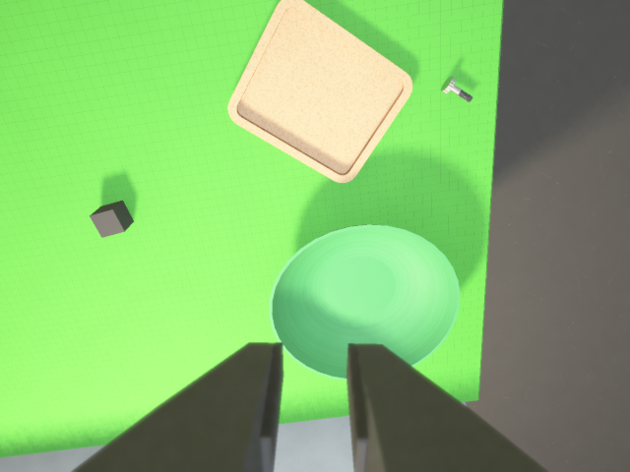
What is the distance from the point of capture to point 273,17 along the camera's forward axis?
32.5cm

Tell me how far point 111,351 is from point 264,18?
1.345ft

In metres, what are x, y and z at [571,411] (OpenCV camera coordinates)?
(0.945, 0.647, 1.486)

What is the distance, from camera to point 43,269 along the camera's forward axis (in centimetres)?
43.5

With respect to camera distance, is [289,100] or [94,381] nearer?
[289,100]

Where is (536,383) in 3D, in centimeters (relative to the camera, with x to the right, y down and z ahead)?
(78.0, 52.1, 141.7)

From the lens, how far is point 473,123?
14.87 inches

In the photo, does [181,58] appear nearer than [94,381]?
Yes

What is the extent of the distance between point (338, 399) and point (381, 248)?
0.770 feet

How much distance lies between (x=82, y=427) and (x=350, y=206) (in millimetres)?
474

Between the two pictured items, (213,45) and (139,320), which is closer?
(213,45)

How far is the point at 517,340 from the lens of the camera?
132.6 cm

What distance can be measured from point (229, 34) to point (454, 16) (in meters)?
0.189

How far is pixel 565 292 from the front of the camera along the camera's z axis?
4.083ft

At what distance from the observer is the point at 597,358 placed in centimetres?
137.1

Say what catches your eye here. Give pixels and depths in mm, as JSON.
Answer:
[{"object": "block", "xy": [111, 218], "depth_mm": 384}, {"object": "bowl", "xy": [363, 297], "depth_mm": 458}, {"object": "tray", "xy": [318, 91], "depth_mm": 358}, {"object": "bolt", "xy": [455, 88], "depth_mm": 354}]

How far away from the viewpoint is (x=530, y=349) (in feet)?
4.412

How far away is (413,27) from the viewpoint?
1.116 feet
